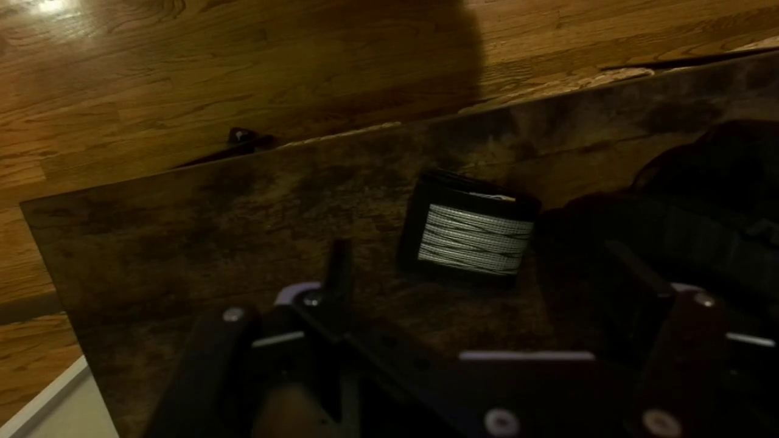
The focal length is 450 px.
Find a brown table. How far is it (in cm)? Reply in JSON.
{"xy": [183, 243], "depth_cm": 43.0}
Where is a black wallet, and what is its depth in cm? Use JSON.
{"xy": [470, 233], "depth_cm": 40.4}
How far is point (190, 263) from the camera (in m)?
0.435
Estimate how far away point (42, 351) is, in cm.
140.0
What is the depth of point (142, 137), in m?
1.246
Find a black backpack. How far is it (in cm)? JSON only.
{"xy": [724, 177], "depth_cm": 33.8}
